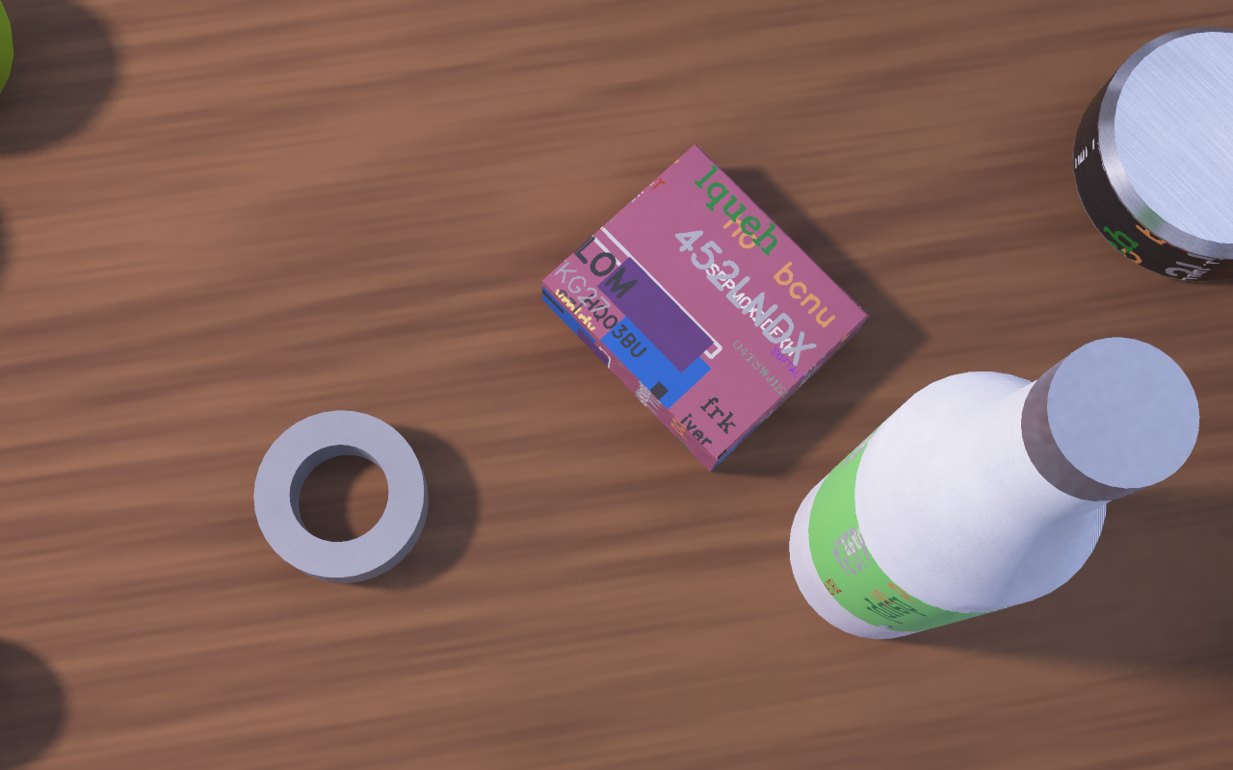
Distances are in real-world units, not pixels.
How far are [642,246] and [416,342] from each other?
0.085 m

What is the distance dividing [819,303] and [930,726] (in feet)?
0.476

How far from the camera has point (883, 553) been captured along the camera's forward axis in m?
0.397

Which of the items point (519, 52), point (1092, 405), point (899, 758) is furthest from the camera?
point (519, 52)

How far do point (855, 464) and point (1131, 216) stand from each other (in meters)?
0.170

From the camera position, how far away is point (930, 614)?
422 millimetres

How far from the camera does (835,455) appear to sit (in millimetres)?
532

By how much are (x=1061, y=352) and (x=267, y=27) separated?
306mm

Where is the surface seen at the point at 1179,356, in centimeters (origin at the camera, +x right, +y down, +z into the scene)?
(19.9, -1.0, 54.5)

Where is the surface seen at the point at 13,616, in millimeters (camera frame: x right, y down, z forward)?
(-198, 76, 508)

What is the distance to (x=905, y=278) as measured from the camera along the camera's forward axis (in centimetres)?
54.7

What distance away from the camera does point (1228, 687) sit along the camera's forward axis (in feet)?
1.706

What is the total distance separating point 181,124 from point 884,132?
0.251 m

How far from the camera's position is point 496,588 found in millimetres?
517

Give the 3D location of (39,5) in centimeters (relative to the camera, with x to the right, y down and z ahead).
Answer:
(-20.7, -13.7, 55.6)

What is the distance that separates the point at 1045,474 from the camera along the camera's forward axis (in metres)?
0.312

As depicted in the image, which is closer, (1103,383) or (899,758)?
(1103,383)

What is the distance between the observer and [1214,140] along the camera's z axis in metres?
0.526

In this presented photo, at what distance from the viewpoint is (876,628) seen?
0.487m

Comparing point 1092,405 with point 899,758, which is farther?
point 899,758

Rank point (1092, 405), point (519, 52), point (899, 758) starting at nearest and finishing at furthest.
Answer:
point (1092, 405) → point (899, 758) → point (519, 52)

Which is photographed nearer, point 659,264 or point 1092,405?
point 1092,405

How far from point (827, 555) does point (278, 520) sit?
0.580ft
